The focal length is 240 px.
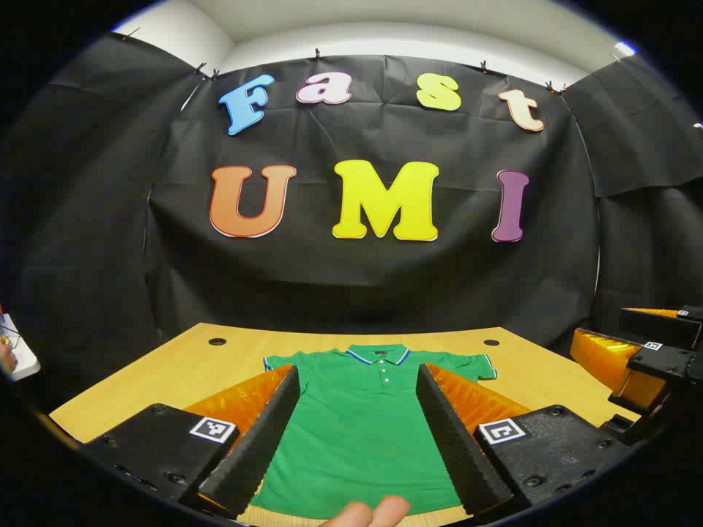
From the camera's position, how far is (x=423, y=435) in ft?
0.797

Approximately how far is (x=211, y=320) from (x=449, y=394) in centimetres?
83.4

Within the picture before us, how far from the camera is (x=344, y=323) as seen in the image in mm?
713

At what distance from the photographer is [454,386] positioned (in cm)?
10.1

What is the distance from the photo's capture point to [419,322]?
711 mm

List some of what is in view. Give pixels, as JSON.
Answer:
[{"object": "green polo shirt", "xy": [362, 432]}, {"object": "counter", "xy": [186, 366]}]

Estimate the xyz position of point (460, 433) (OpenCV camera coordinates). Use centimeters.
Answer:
(4.0, 7.3, 5.9)

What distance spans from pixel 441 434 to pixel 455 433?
0.017m

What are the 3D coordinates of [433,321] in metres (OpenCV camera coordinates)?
(0.268, 0.216, 0.710)

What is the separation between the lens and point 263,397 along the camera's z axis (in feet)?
0.300

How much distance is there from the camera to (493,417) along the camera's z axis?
0.209ft

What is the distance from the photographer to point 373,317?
2.334 ft

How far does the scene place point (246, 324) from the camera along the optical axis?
28.00 inches
